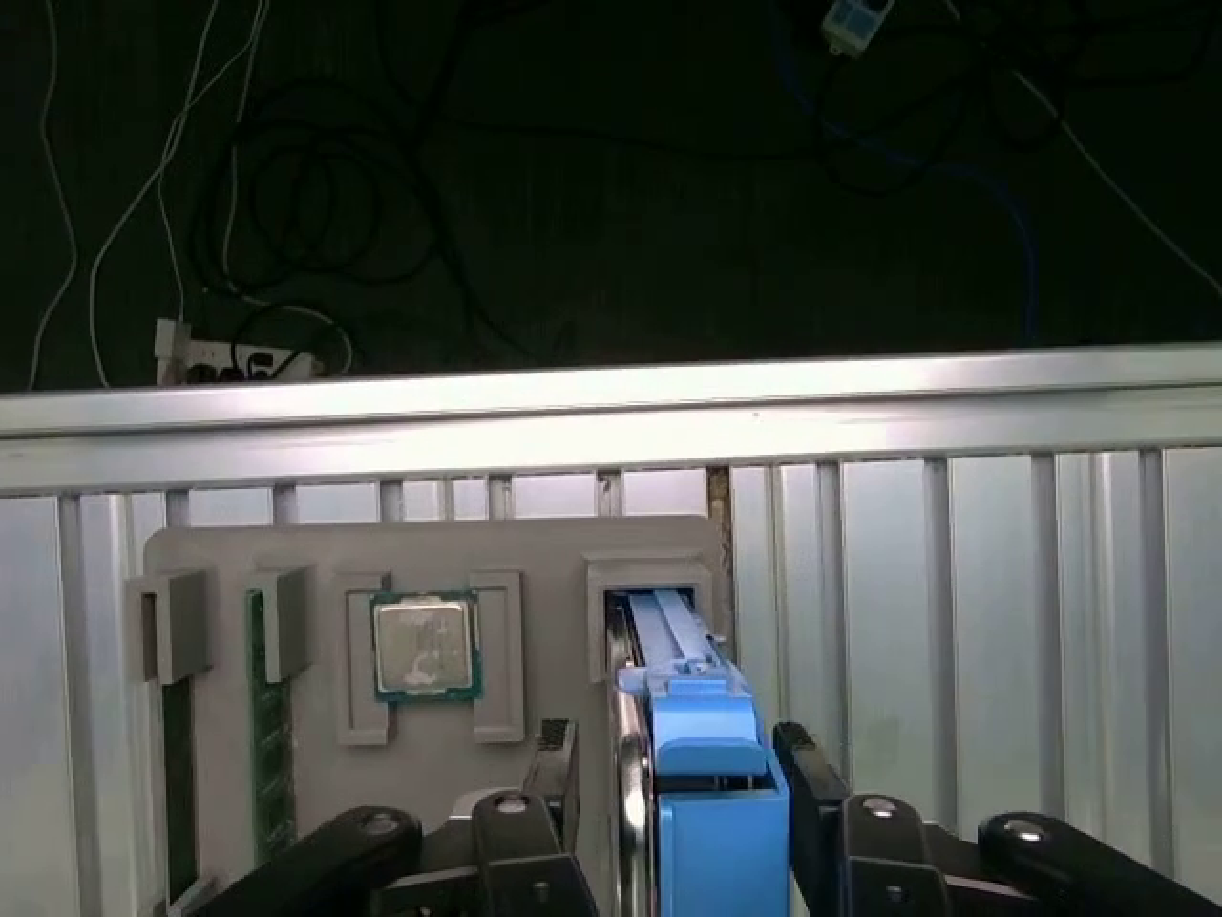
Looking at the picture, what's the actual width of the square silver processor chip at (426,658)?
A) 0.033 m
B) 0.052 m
A) 0.033 m
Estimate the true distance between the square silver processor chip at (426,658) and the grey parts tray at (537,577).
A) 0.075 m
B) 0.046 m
B) 0.046 m
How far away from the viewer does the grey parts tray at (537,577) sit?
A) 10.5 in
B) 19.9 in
A) 10.5 in
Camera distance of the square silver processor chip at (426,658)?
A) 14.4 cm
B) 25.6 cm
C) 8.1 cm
B) 25.6 cm
